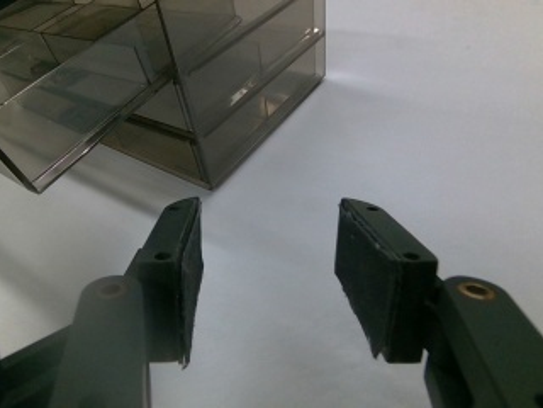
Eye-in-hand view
- Please tell me the depth of point x=333, y=240 as seen from the camera. In inches, please. Round it.
- 7 inches.
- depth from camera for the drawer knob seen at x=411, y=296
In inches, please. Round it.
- I can't spot any drawer knob.
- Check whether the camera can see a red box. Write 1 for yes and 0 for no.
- 0
- Determine whether the bare table seen at x=472, y=128 is located at a distance greater than 10 inches from the camera. Write 1 for yes and 0 for no.
- 0
